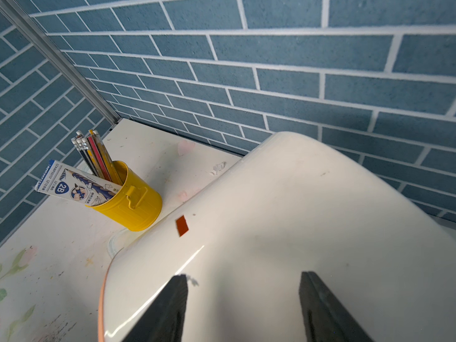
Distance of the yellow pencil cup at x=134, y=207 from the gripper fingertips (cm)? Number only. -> 35.6
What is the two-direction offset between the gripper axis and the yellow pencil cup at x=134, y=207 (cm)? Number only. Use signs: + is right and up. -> (-19.7, -15.8)
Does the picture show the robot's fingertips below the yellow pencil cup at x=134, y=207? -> yes
